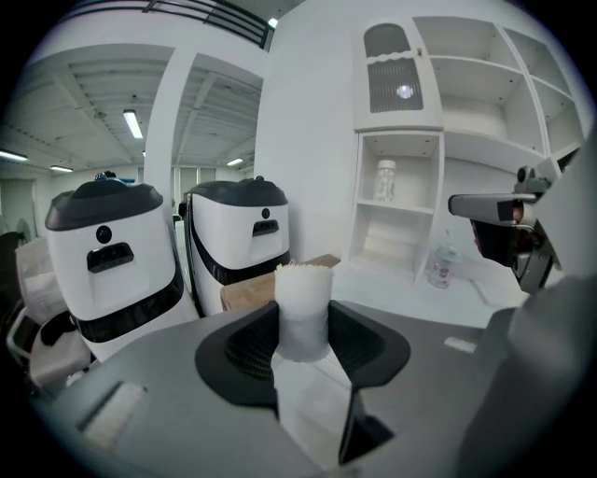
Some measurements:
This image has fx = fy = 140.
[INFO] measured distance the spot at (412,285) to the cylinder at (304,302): 0.507m
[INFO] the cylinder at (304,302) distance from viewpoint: 0.085m
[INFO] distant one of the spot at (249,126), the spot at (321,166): the spot at (249,126)
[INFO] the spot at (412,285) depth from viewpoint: 0.392m
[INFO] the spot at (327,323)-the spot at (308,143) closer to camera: the spot at (327,323)
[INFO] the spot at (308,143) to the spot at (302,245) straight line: 0.710m
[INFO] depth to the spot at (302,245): 1.019m
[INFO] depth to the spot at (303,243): 1.009m
